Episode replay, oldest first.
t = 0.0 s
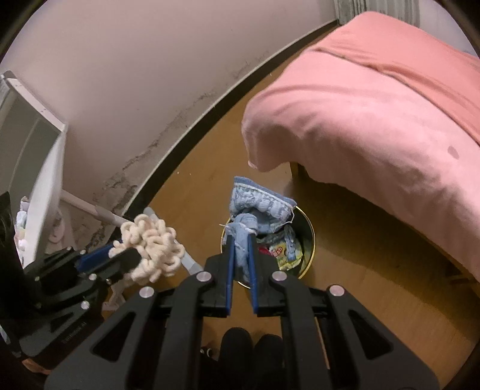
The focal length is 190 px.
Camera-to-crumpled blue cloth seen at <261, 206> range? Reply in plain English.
Looks like 15.3cm.
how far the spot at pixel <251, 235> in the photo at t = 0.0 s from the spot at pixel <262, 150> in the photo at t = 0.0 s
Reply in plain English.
Just about 37.1cm.
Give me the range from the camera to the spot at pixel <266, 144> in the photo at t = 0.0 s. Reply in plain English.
Depth: 43.7cm.
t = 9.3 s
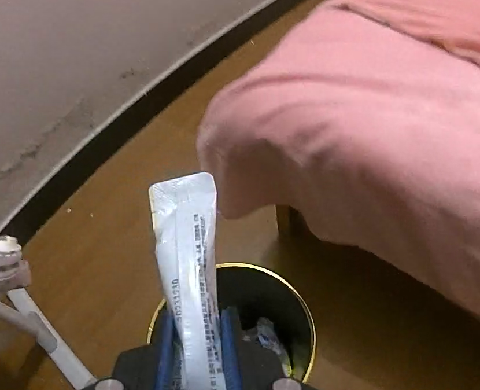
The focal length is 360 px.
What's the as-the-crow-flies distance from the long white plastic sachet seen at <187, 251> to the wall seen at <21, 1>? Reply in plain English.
Straight line: 83.9cm.
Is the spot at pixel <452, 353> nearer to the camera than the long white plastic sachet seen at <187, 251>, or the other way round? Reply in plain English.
I'd say the long white plastic sachet seen at <187, 251>.
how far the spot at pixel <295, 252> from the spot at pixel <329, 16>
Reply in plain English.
About 51.8cm apart.
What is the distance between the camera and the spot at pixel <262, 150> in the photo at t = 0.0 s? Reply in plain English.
Around 46.3cm.
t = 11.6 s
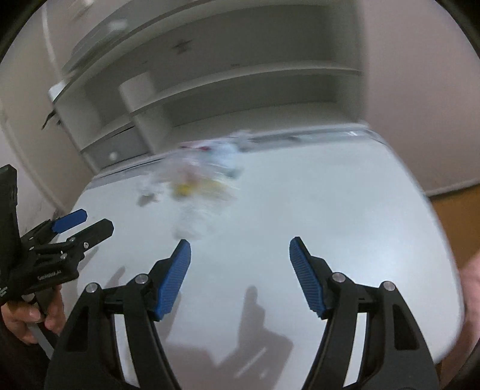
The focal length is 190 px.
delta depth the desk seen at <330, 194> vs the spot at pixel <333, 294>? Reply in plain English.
Around 15.6cm, I think.
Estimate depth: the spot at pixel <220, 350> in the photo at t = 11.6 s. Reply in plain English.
About 12.7cm.
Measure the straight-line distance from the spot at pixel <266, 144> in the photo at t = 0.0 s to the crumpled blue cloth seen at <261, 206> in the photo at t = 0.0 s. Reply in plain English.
About 31.8cm, straight-line.
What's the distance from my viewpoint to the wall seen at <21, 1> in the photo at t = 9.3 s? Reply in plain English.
That's 62.4cm.
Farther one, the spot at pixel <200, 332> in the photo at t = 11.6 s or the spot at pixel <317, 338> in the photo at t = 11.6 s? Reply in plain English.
The spot at pixel <200, 332> in the photo at t = 11.6 s, by depth.
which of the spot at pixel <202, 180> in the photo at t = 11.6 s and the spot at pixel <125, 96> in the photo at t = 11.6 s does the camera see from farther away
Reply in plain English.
The spot at pixel <125, 96> in the photo at t = 11.6 s, by depth.
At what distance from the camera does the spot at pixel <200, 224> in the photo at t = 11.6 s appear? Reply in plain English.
Its depth is about 23.4cm.
